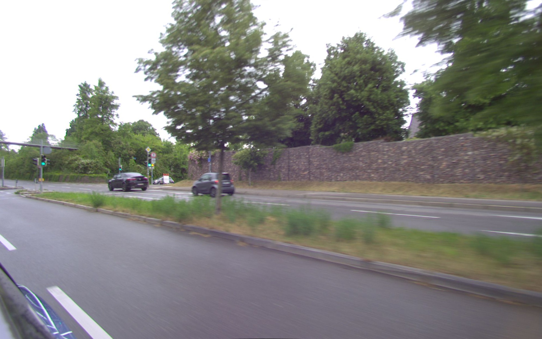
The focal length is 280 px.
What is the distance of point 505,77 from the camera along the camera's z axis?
4.90 metres

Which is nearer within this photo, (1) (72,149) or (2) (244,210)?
(2) (244,210)

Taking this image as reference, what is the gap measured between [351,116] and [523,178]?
11326 mm

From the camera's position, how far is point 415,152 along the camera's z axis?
18.2 meters

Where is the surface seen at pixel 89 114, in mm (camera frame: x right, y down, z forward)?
(-38063, -11254, 60356)

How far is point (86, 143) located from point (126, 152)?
13454 millimetres

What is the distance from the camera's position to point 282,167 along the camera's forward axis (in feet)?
81.3

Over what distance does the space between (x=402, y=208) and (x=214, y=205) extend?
26.1 ft

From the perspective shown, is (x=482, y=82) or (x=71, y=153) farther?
(x=71, y=153)

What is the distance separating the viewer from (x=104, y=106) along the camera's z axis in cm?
5652

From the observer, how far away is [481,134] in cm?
1869

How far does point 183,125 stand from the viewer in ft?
25.0

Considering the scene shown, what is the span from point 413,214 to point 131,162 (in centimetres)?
4982

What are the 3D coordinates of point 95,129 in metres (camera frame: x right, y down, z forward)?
(-33.73, -7.53, 55.44)

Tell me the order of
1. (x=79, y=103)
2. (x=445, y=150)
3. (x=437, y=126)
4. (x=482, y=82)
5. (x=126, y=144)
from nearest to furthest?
1. (x=482, y=82)
2. (x=445, y=150)
3. (x=437, y=126)
4. (x=126, y=144)
5. (x=79, y=103)

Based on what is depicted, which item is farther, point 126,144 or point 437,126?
point 126,144

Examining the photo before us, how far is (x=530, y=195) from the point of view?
44.6 feet

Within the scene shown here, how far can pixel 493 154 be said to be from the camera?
15.6 m

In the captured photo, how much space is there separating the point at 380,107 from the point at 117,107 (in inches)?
2189

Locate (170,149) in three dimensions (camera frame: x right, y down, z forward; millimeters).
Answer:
(-23365, -4500, 68660)

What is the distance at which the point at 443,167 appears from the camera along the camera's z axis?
675 inches

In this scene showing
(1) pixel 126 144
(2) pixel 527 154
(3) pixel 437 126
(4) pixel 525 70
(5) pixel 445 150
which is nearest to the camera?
(4) pixel 525 70

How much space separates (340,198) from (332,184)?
602 cm
